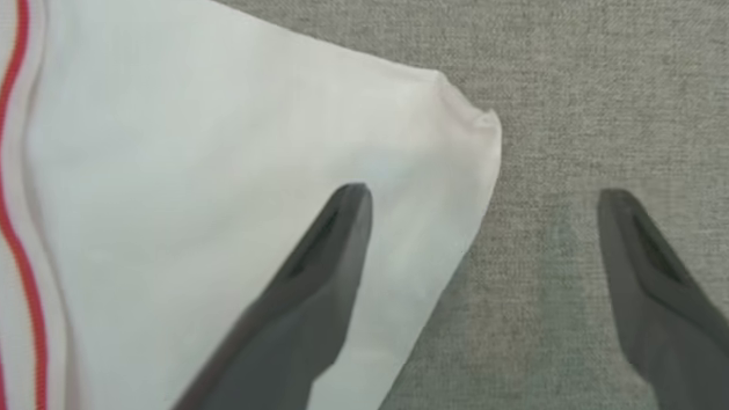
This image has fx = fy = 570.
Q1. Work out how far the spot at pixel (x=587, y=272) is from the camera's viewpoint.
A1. About 5.6 in from the camera.

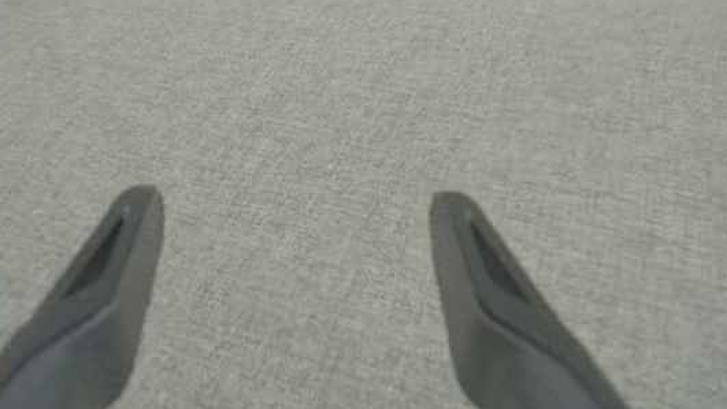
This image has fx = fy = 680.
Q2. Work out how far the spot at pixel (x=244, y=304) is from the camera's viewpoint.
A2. About 6.7 in from the camera.

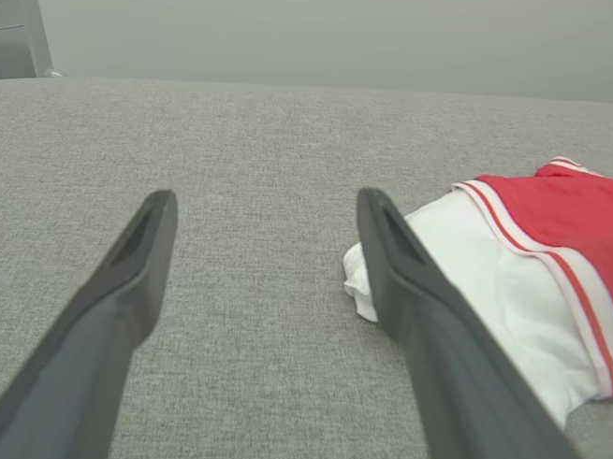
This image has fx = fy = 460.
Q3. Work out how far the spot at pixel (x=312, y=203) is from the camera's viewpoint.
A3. About 11.0 in from the camera.

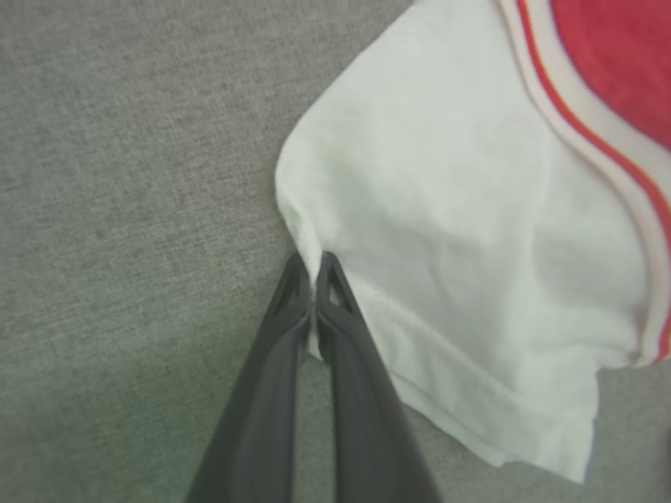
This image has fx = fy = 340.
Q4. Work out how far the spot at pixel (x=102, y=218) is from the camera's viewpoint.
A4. About 3.3 in from the camera.

